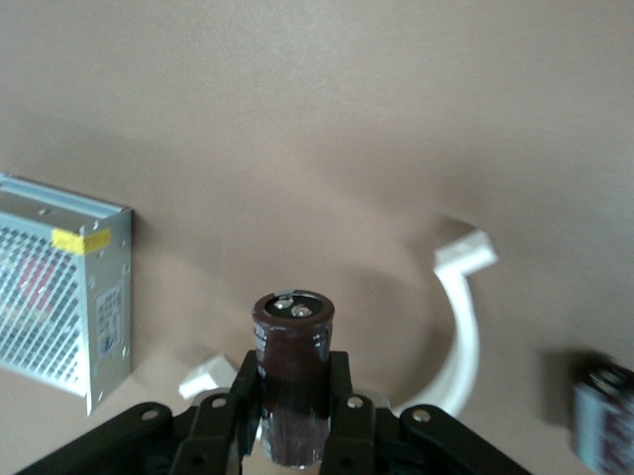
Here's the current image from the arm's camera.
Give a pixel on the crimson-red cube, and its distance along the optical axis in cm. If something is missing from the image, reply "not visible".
not visible
depth check: the spot at (208,441) beyond the spot at (113,66)? Yes or no?
No.
So how far away from us is the spot at (405,294) in this picture in cm? Digits only.
20.8
Less than 50 centimeters between the lens and the grey perforated metal box? Yes or no? If something is missing from the image, reply "not visible".
Yes.
